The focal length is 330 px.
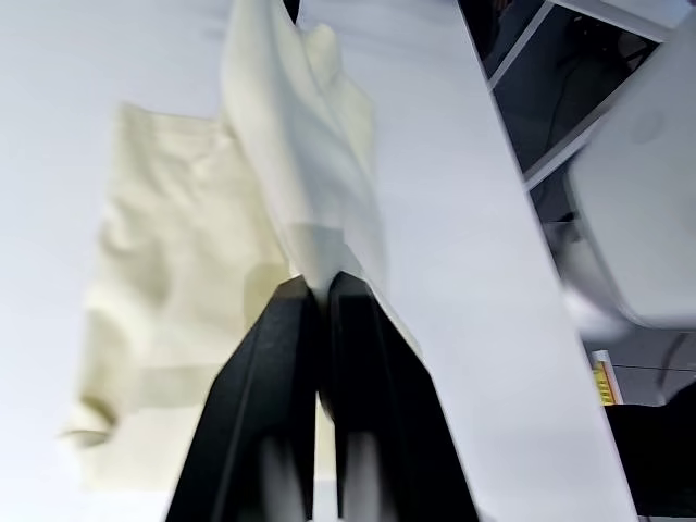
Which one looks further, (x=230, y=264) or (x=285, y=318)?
(x=230, y=264)

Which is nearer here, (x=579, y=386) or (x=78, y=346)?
(x=78, y=346)

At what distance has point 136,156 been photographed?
210 mm

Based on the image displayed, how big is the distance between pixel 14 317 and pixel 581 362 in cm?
32.5

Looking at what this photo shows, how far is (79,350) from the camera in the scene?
0.155 meters

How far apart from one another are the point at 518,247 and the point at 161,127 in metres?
0.270

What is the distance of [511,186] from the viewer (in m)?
0.281

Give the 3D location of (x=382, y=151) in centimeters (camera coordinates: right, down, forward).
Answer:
(2.8, -9.7, 26.0)

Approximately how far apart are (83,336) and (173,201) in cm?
8.9

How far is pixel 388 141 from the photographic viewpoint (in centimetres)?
26.8

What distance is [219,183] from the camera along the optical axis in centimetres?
21.2

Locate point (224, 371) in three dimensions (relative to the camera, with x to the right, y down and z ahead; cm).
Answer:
(-2.3, 1.8, 6.3)

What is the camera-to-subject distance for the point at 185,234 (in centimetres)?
19.4

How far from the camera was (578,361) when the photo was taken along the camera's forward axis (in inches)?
8.70

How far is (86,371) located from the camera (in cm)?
15.2

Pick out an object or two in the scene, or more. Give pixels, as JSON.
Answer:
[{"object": "cloth", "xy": [299, 163]}]

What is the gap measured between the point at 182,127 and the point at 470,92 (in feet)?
0.885

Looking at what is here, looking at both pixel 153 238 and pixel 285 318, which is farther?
pixel 153 238
